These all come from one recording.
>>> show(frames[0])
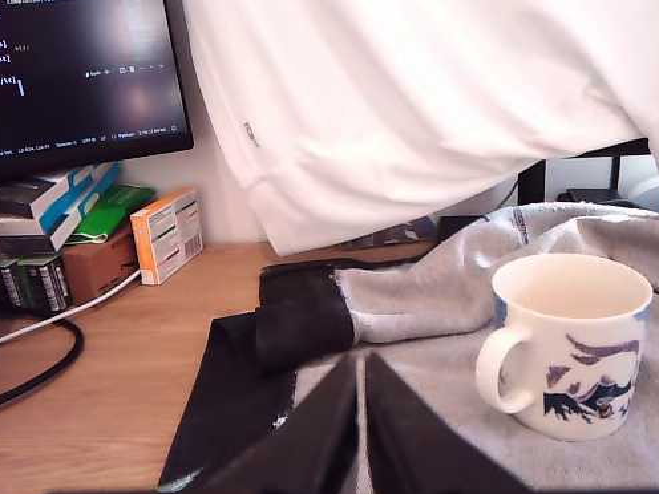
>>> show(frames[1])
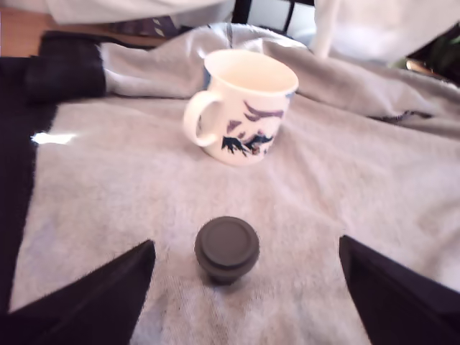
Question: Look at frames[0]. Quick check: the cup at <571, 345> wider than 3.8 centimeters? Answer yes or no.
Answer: yes

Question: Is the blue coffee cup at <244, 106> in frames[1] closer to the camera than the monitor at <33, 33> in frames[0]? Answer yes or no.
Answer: yes

